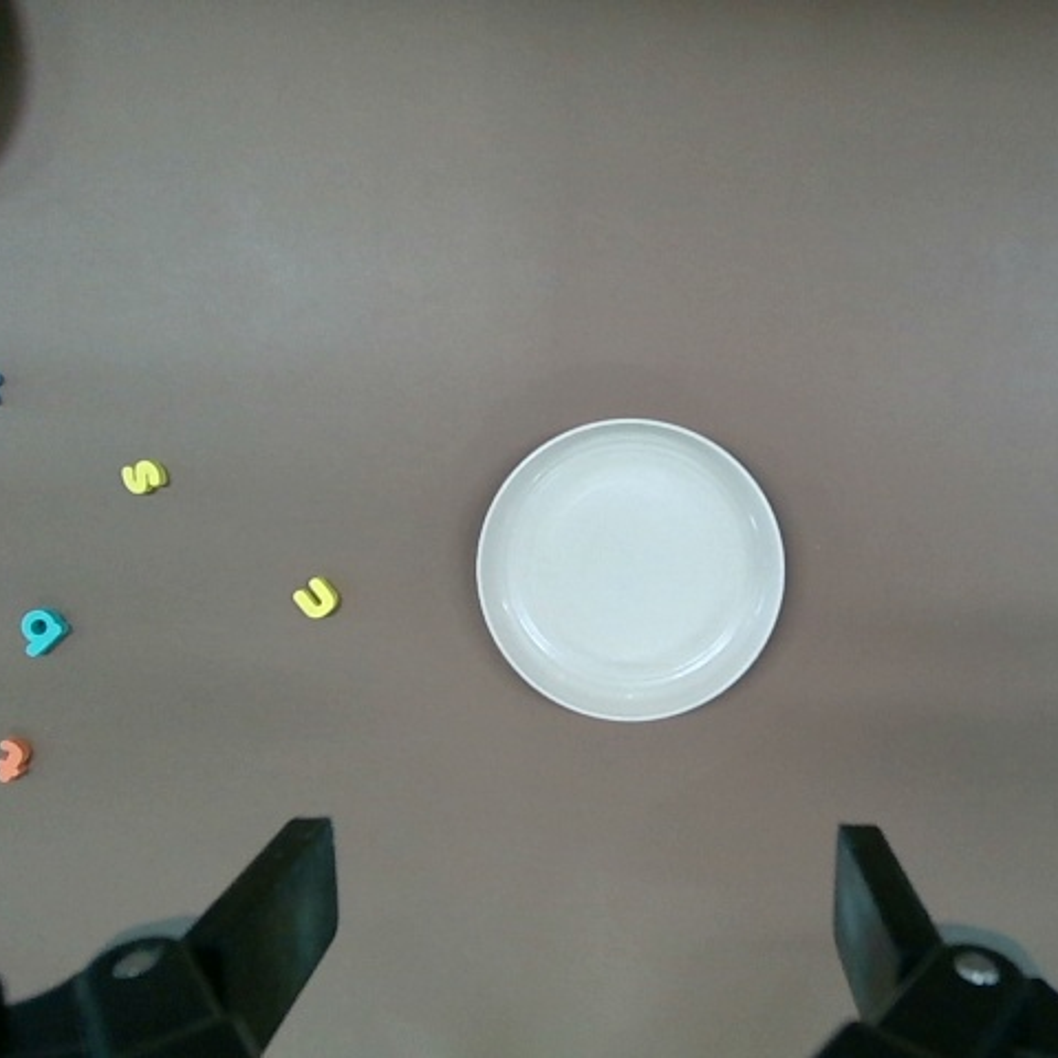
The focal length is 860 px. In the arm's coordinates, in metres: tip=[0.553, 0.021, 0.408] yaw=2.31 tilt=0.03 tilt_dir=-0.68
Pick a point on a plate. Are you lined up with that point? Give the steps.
Plate: pixel (631, 556)
Spot straight below the gripper: (645, 548)
Offset right in the image ≈ -0.009 m
Offset up in the image ≈ -0.005 m
Image right, in the arm's axes = (cos(yaw), sin(yaw)) = (cos(2.31), sin(2.31)) = (-0.674, 0.739)
Image up, in the arm's axes = (-sin(yaw), cos(yaw)) = (-0.739, -0.674)
Move = offset right · image right + offset up · image up = -0.009 · (-0.674, 0.739) + (-0.005) · (-0.739, -0.674) = (0.010, -0.003) m
Goal = tip + move = (0.553, 0.021) + (0.010, -0.003) = (0.563, 0.018) m
Length of the move = √(0.010² + (-0.003)²) = 0.010 m
Lined up (within 0.02 m)? 0.010 < 0.02, so yes
